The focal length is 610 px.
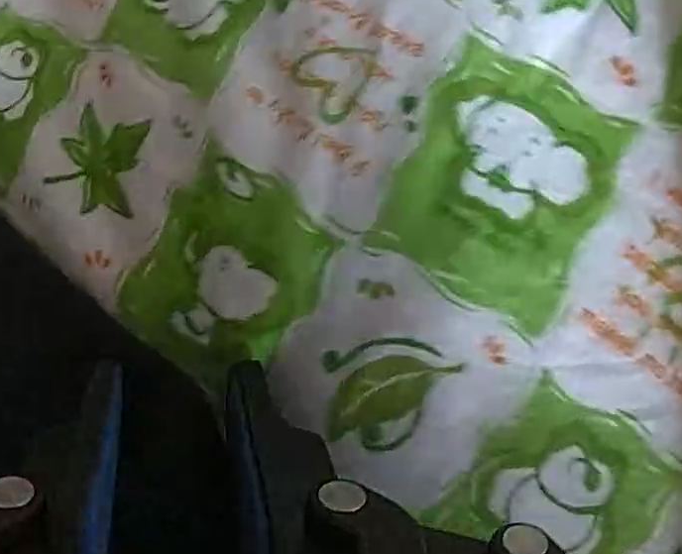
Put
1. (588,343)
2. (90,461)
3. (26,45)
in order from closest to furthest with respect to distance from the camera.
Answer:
(90,461) < (588,343) < (26,45)

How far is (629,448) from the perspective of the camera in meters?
0.100

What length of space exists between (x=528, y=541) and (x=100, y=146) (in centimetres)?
11.7

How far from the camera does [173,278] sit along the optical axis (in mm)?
122

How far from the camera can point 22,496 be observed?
7.2 cm

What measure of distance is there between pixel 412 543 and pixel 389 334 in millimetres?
44

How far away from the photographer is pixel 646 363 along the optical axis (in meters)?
0.101

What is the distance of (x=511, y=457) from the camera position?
10.5cm

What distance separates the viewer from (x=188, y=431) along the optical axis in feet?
0.370

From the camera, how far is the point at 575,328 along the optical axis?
0.105 meters

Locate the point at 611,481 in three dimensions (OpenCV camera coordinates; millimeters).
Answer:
(52, 37, 100)

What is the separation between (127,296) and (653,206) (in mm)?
107

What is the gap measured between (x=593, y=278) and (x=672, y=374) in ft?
0.078

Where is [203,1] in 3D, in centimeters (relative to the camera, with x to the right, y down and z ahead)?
(-2.9, -6.2, 12.5)

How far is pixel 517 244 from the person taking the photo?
0.354 ft

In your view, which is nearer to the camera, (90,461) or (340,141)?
(90,461)

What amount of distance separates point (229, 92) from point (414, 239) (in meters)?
0.049

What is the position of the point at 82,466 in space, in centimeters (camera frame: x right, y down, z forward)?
(-3.7, 2.9, 8.3)

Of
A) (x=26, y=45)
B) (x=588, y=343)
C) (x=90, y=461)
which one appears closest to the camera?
(x=90, y=461)

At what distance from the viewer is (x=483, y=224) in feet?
0.360

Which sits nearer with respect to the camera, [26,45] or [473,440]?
[473,440]

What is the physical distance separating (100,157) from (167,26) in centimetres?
3.4
